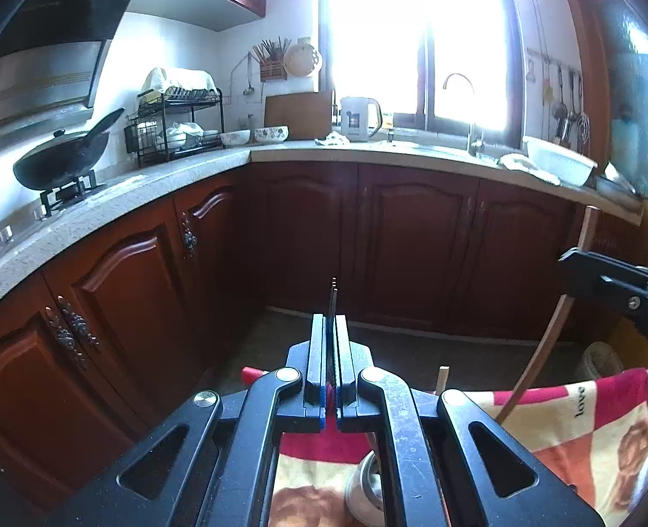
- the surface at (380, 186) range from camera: 82.7 cm
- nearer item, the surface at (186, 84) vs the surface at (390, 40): the surface at (186, 84)
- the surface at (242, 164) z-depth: 84.2 cm
